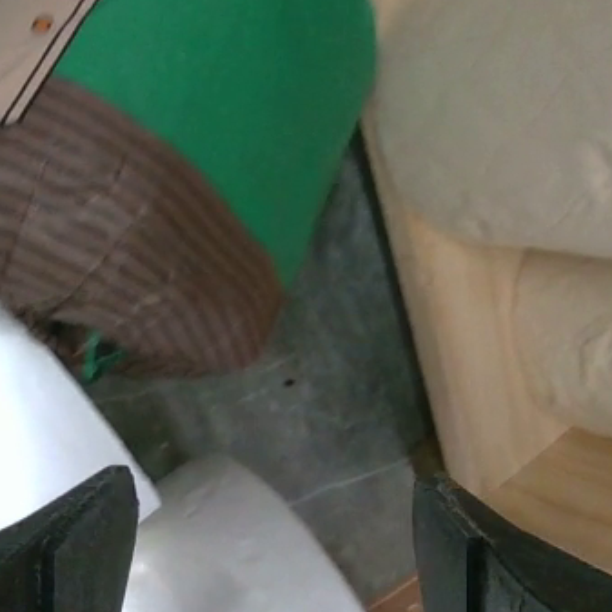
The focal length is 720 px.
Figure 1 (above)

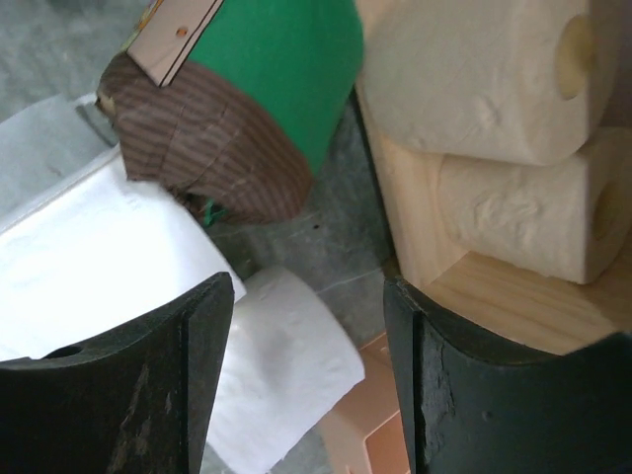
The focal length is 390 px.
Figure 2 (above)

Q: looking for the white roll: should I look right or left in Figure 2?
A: Right
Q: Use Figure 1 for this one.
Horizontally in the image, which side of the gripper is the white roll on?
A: Right
